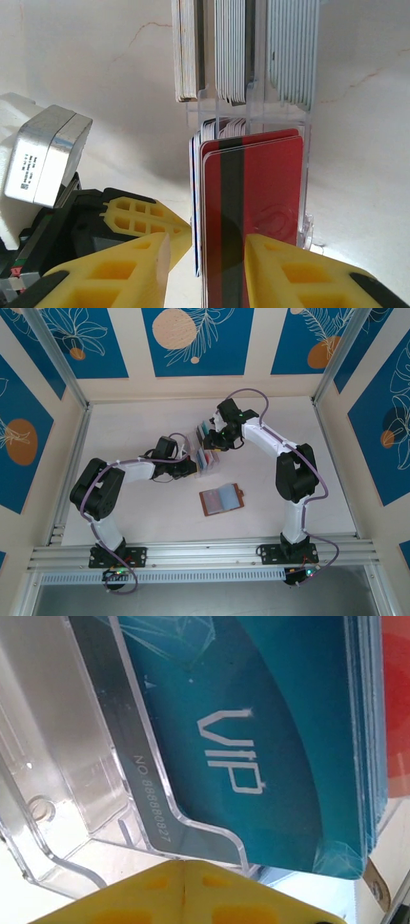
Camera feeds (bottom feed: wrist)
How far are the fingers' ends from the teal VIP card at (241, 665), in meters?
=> 0.050 m
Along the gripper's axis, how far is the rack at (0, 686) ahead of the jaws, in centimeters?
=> 2.7 cm
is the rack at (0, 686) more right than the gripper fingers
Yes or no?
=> no
